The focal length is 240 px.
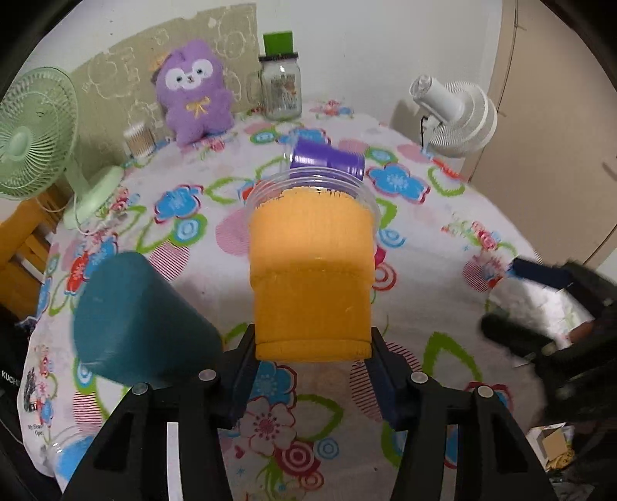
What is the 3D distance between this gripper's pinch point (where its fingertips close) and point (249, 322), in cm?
6.9

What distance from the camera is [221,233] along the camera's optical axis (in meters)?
0.230

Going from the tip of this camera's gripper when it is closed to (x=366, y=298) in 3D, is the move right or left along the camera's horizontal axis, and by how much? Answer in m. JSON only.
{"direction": "right", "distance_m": 0.024}

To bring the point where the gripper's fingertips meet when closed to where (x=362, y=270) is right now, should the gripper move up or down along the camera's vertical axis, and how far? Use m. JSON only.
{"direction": "up", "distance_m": 0.034}

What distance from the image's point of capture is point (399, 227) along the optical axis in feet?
0.752

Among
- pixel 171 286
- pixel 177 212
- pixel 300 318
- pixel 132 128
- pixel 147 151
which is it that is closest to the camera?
pixel 300 318

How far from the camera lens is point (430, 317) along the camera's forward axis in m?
0.176

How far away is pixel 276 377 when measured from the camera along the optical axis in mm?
156

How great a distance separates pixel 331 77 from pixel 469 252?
1.822 feet

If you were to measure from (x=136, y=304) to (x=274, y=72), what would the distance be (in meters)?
0.424

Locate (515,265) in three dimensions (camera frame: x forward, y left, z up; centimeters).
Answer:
(14.5, -17.2, 0.3)

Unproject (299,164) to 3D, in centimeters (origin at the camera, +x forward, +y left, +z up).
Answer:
(20.1, 1.0, 9.5)

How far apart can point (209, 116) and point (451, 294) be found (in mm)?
456

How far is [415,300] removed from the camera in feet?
0.607

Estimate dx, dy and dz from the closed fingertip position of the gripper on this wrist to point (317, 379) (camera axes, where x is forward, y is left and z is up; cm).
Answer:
(2.4, -0.5, -4.3)

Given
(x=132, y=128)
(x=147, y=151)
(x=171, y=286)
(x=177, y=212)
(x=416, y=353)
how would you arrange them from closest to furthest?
(x=171, y=286) < (x=416, y=353) < (x=177, y=212) < (x=132, y=128) < (x=147, y=151)

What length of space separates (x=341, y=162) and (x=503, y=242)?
219 millimetres

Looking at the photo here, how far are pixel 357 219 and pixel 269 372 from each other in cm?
12.3

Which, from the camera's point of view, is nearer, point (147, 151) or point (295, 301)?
point (295, 301)

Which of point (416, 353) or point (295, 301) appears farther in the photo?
point (416, 353)

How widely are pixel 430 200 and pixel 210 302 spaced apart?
265 millimetres

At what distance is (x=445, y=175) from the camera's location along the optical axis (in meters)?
0.287

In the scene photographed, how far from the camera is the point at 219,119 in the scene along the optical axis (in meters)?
0.353

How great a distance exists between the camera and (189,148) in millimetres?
352

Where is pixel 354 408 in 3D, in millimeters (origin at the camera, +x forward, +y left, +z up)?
(142, -31, -97)

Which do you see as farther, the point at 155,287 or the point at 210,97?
the point at 210,97

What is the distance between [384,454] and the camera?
0.396 ft
